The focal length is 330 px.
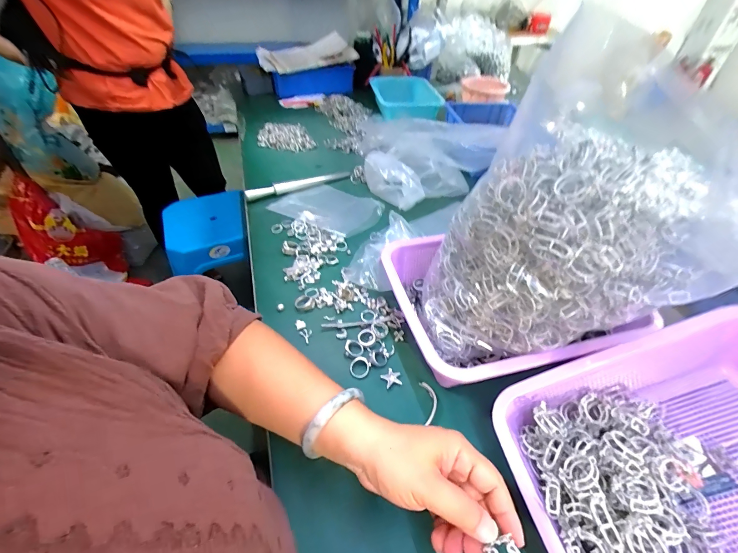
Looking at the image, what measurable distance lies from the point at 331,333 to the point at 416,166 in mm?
435

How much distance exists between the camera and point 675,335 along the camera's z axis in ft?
1.03

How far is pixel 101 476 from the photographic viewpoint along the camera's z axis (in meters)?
0.16

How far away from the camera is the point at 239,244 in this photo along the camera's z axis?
38.37 inches

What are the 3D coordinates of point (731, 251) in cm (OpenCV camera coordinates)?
(59.2, -4.0, 54.3)

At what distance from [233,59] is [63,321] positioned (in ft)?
7.51

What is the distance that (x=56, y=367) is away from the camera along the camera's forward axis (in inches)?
6.32

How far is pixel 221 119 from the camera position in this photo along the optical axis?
7.406 ft

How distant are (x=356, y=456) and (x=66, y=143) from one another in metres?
1.44

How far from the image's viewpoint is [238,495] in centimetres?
21.1

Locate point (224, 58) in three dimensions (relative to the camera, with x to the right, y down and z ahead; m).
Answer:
(-0.832, -1.256, 1.916)

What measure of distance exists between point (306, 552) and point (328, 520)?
29 millimetres

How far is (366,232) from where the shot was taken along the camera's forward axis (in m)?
0.61

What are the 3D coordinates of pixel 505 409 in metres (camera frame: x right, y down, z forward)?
(0.135, 0.131, 0.328)

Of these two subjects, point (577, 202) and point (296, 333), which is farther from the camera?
point (296, 333)

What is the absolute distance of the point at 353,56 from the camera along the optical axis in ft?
3.66

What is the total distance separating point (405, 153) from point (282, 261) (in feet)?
1.16

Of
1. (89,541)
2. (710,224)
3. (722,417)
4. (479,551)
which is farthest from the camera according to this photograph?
(710,224)

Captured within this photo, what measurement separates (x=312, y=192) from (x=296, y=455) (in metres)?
0.52

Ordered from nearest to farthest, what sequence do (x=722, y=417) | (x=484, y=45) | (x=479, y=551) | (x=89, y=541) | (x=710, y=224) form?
1. (x=89, y=541)
2. (x=479, y=551)
3. (x=722, y=417)
4. (x=710, y=224)
5. (x=484, y=45)

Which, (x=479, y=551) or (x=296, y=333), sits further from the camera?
(x=296, y=333)

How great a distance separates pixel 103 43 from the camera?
28.54 inches

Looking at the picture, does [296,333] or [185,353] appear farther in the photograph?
[296,333]
